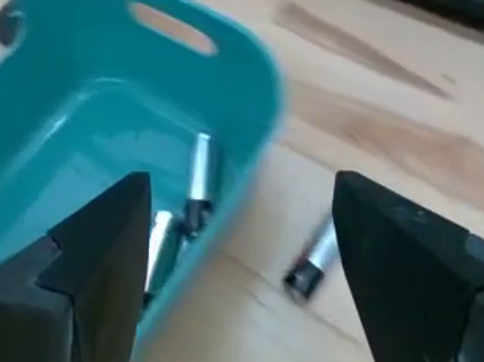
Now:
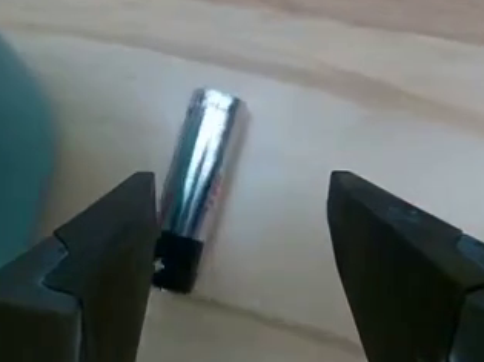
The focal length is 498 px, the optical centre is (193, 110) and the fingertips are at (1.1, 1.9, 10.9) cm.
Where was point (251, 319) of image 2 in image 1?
[335, 331]
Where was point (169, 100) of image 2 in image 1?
[321, 193]
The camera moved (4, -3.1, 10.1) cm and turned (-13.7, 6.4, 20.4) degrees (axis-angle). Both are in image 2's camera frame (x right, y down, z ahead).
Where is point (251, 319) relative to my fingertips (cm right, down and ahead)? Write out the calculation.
Same point in image 1: (335, 331)
Lens distortion: small
With the camera's turn undone = (335, 331) rotated by (13.7, -6.4, -20.4) degrees = (312, 151)
Disparity in y = 151 - 319 = -168 px
Pixels from centre = 151 - 110 = 41 px
Depth = (focal length * move down - pixels from centre * move ahead) / disparity = (498 * (-3.1) - 41 * 10.1) / (-168) = (-1543.8 - 414.1) / (-168) = -1957.9 / (-168) = 11.7 cm
Right of the camera = (x - centre x) * depth / focal length = (251 - 193) * 11.7 / 498 = 1.4 cm
Down from the camera = (y - centre y) * depth / focal length = (319 - 110) * 11.7 / 498 = 4.9 cm
Offset = (right, down, depth) - fingertips = (1.4, 4.9, 11.7) - (1.1, 1.9, 10.9) = (0.3, 3.0, 0.8) cm
Between the fingers? no
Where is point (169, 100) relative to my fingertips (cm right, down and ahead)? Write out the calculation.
Same point in image 1: (321, 193)
Lens distortion: small
With the camera's turn undone = (321, 193) rotated by (13.7, -6.4, -20.4) degrees = (263, 36)
Disparity in x = 263 - 169 = 94 px
Pixels from centre = 263 - 193 = 70 px
Depth = (focal length * move right - pixels from centre * move ahead) / disparity = (498 * 4 - 70 * 10.1) / 94 = (1992 - 707) / 94 = 1285 / 94 = 13.7 cm
Right of the camera = (x - centre x) * depth / focal length = (169 - 193) * 13.7 / 498 = -0.7 cm
Down from the camera = (y - centre y) * depth / focal length = (100 - 110) * 13.7 / 498 = -0.3 cm
Offset = (right, down, depth) - fingertips = (-0.7, -0.3, 13.7) - (1.1, 1.9, 10.9) = (-1.8, -2.2, 2.8) cm
Between the fingers? no
